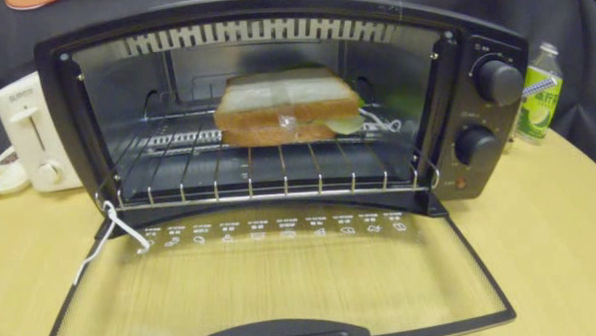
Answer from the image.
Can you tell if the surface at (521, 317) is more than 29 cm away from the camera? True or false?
false

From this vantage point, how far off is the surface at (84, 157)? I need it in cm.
18.8 cm

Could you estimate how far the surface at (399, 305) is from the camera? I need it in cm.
19.6 cm

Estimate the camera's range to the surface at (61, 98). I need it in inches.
6.4 in

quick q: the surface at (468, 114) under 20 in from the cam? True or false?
true

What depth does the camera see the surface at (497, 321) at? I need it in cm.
14.6 cm

